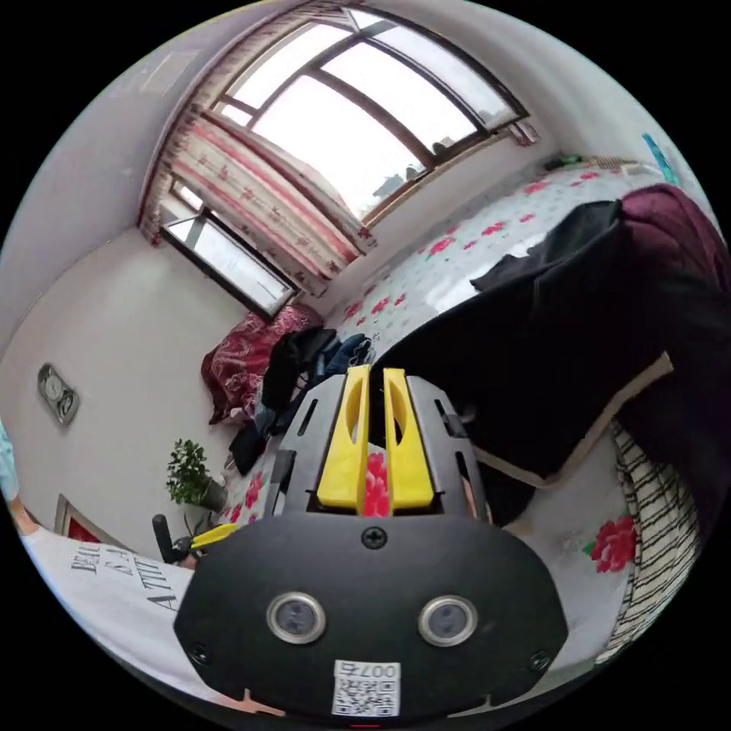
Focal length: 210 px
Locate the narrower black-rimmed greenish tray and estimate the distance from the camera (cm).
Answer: I can't tell, because I don't see any narrower black-rimmed greenish tray.
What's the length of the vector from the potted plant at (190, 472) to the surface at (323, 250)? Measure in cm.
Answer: 172.5 cm
